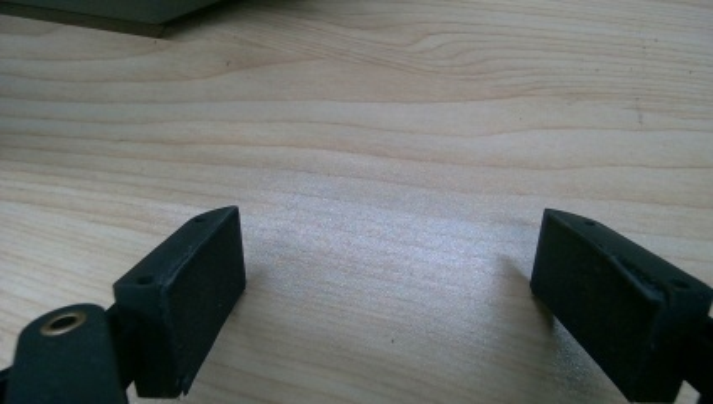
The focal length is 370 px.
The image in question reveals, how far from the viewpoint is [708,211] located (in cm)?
14.1

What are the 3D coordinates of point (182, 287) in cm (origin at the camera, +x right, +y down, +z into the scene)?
(-3.3, 1.6, 6.9)

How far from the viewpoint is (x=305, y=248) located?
0.146m

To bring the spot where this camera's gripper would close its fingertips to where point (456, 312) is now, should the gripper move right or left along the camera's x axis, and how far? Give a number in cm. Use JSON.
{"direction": "right", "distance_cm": 2.7}

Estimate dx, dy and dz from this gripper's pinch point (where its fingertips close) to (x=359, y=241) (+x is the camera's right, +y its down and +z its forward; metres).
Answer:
(-0.008, 0.009, 0.033)

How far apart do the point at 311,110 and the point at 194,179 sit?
63 millimetres

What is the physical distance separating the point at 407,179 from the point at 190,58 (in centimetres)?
13.8

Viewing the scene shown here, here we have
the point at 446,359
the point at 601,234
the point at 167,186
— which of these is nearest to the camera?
the point at 601,234

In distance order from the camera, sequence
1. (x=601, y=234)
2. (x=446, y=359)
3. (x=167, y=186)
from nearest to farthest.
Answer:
(x=601, y=234) → (x=446, y=359) → (x=167, y=186)

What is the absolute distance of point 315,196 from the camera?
157 mm

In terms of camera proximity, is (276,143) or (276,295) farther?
(276,143)

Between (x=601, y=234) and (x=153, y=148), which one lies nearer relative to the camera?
(x=601, y=234)

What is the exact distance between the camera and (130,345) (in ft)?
0.208

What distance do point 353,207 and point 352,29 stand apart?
108 mm

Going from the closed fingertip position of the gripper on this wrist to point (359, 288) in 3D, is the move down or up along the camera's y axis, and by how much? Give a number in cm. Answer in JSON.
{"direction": "down", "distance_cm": 2.6}

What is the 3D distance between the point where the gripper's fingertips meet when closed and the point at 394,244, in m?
0.034

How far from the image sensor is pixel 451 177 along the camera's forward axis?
156 millimetres

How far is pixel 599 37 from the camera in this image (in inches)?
7.32

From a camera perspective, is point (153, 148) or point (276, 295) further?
point (153, 148)

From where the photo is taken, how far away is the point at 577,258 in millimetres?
83

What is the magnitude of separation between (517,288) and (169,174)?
15.5cm

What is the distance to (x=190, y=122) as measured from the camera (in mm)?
179

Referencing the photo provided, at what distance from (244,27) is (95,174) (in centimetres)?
11.0

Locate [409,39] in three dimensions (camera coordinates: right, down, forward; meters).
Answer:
(0.028, -0.086, 0.194)

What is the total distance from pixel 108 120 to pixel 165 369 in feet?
0.537

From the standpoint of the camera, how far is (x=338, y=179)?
0.159 m

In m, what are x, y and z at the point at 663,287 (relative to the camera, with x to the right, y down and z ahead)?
(0.054, 0.015, 0.063)
